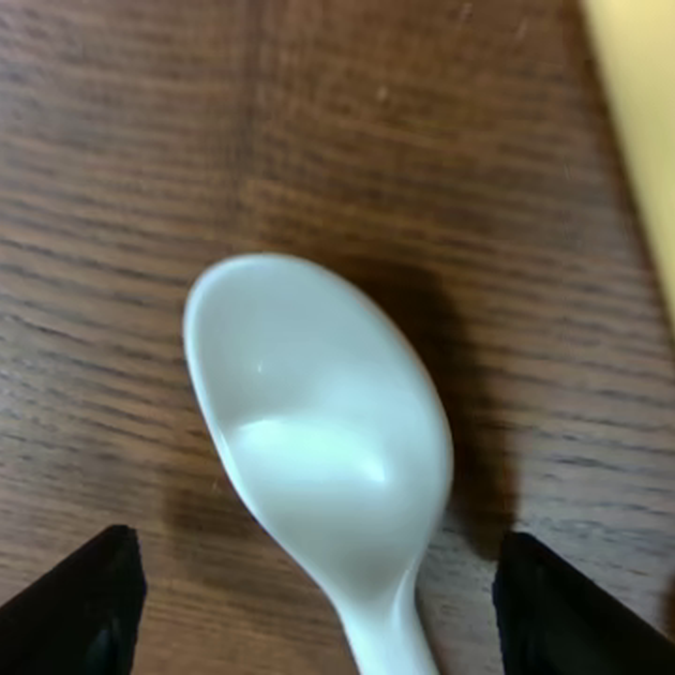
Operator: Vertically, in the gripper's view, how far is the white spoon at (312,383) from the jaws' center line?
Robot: Up 1.2 inches.
